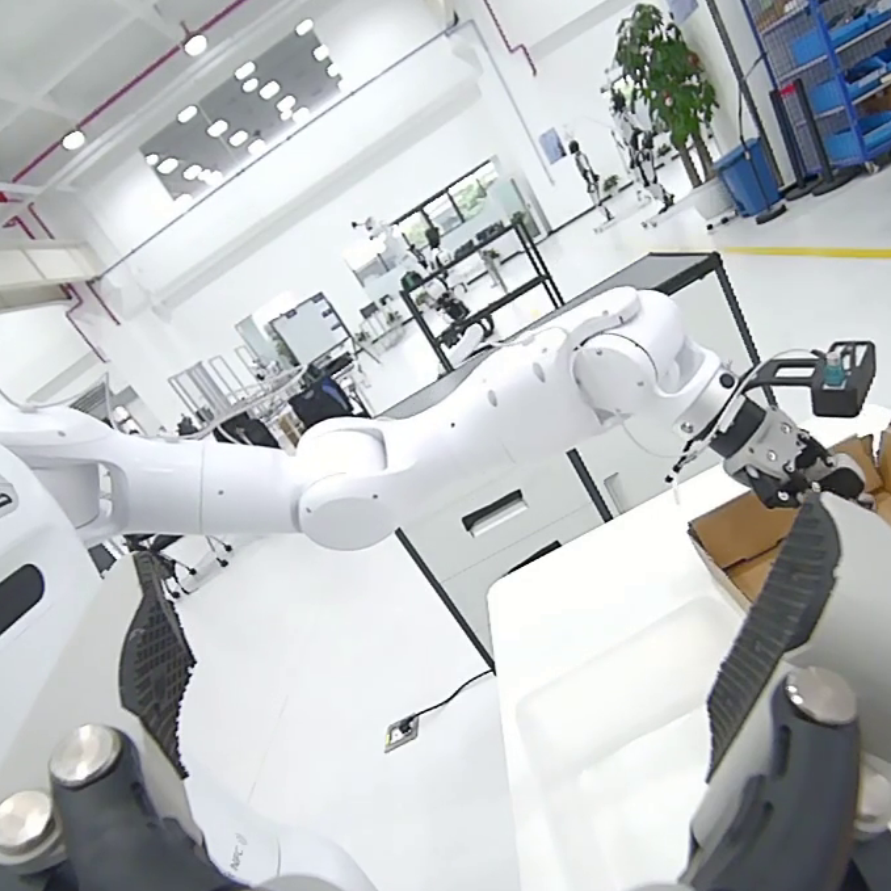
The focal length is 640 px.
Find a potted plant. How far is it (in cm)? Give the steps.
Position in the image: (668, 76)
Endpoints: (649, 108), (704, 73)
Size in pixels = √((704 - 649)² + (108 - 73)²) = 65 px
Real size ≈ 43.2 cm
Distance = focal length × real size / size in pixels = 640 × 43.2 / 65 = 425.4 cm
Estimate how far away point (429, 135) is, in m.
5.947
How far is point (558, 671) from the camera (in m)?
0.715
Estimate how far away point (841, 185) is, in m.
4.339
